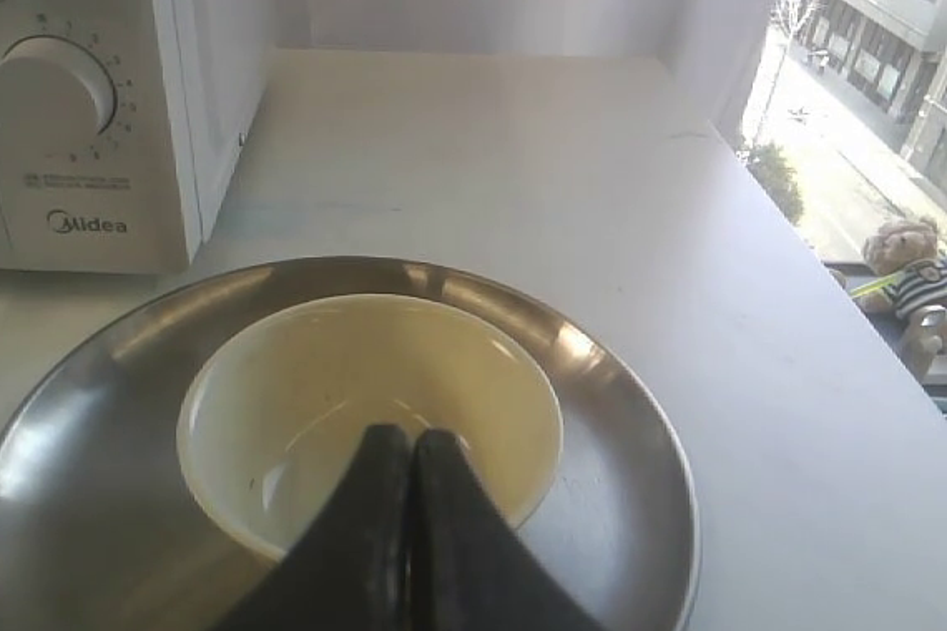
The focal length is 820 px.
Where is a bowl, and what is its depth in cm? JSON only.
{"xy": [318, 407], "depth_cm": 32.6}
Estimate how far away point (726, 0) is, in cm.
71.1
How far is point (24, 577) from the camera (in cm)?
26.5
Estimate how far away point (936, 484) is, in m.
0.322
